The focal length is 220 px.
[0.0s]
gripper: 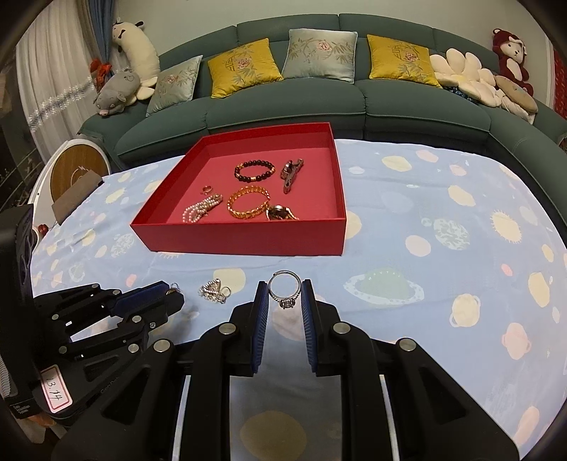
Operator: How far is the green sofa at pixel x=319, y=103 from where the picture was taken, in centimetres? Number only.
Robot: 76.5
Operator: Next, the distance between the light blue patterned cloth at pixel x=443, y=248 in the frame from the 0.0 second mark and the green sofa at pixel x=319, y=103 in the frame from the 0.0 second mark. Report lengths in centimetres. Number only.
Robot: 78.5
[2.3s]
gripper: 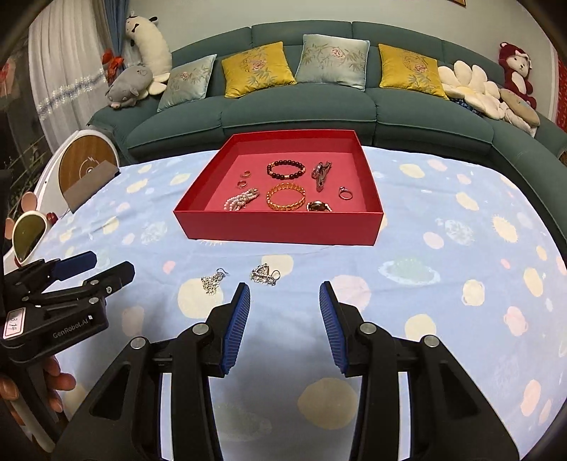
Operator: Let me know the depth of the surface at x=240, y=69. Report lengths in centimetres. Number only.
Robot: 103.3
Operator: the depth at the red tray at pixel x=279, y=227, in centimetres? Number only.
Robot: 23.3
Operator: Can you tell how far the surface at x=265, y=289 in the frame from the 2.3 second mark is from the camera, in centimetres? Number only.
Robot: 21.3
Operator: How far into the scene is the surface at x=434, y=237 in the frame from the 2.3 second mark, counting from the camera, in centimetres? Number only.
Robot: 23.0
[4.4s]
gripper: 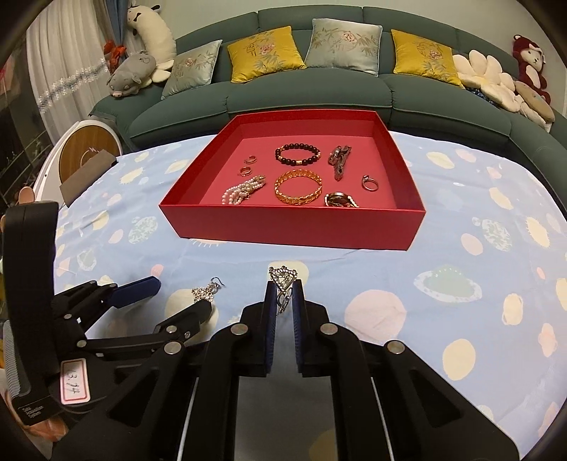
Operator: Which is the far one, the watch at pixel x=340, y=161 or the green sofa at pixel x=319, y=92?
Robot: green sofa
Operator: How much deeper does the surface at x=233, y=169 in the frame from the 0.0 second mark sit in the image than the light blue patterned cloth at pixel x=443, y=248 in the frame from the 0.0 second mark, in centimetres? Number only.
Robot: 16.7
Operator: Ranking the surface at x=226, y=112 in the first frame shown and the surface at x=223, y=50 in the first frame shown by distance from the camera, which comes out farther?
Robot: surface at x=223, y=50 in the first frame shown
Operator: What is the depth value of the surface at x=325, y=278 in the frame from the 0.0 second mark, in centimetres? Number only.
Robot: 19.1
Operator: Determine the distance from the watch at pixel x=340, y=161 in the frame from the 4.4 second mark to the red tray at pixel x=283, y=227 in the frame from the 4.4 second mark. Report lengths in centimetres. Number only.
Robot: 14.4
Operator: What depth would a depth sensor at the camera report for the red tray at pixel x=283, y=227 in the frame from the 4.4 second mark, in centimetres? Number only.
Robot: 18.2
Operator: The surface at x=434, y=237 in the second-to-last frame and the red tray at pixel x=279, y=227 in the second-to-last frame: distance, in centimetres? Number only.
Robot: 19.5
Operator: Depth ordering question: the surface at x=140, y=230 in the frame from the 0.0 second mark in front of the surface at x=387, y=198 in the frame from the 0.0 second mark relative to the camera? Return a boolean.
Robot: True
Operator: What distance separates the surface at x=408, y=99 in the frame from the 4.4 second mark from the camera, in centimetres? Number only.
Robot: 65.1
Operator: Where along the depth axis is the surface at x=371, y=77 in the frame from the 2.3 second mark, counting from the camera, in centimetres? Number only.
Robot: 98.6
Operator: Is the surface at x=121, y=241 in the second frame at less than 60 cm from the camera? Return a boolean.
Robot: True
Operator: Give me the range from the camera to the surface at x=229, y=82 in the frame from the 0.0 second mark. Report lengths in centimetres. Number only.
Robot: 100.6
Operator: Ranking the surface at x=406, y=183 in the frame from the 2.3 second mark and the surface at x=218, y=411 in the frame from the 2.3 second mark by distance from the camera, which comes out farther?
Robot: surface at x=406, y=183 in the frame from the 2.3 second mark
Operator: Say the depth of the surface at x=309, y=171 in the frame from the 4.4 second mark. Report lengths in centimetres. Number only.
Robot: 26.1
